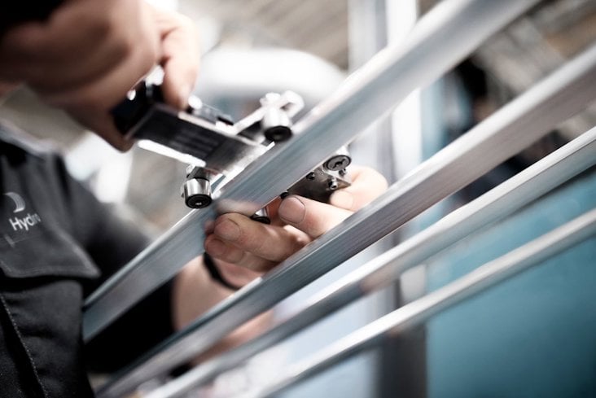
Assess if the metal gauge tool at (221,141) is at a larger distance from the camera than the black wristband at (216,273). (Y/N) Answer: N
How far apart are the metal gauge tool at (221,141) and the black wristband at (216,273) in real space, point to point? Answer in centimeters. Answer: 24.1
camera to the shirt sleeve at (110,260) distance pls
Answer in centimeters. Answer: 86.0
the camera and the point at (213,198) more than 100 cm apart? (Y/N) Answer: N
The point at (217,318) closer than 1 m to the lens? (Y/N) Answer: Y
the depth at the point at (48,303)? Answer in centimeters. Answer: 66.0
